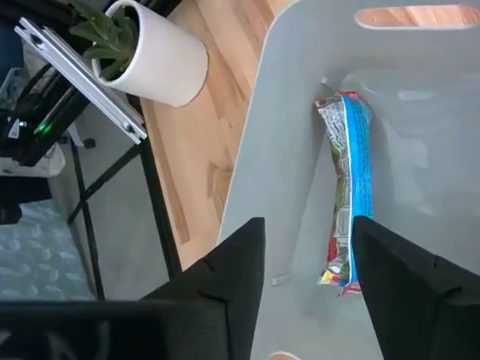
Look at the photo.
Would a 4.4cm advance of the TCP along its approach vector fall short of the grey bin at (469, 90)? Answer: Yes
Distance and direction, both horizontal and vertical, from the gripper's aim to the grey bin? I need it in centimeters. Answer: right 9.6 and up 3.8
